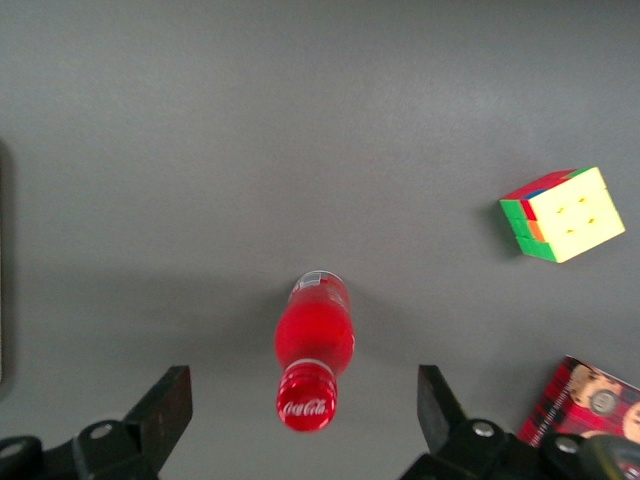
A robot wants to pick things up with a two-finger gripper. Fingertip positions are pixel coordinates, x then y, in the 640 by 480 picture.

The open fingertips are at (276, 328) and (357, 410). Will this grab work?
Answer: Yes

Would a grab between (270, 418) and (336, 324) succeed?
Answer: Yes

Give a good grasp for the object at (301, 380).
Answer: [[263, 371], [356, 380]]

